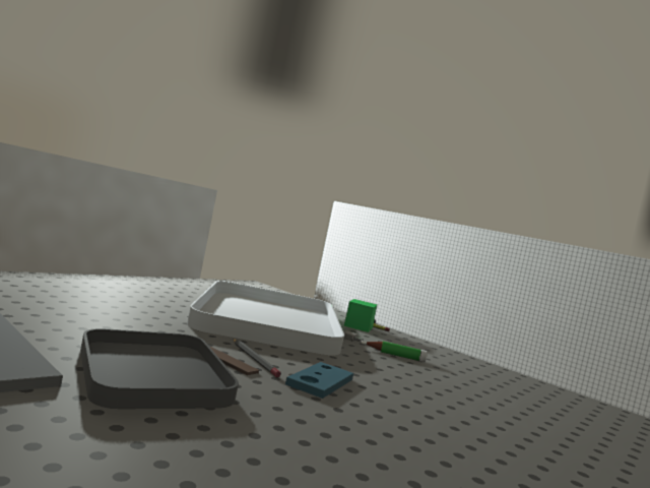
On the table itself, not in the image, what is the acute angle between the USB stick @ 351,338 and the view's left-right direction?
31 deg.
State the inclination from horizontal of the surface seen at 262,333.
90 deg.
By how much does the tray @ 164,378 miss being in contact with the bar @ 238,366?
5 mm.
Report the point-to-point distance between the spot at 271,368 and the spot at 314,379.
49 mm.
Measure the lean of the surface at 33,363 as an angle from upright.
90 deg.
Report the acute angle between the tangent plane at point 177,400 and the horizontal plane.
90 deg.
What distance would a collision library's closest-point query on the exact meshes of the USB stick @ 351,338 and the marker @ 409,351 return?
21 mm.
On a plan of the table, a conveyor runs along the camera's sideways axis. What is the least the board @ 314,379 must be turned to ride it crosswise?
23 deg.
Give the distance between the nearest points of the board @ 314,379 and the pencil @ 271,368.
13 mm.
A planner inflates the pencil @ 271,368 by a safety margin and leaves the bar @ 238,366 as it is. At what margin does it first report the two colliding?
12 mm.
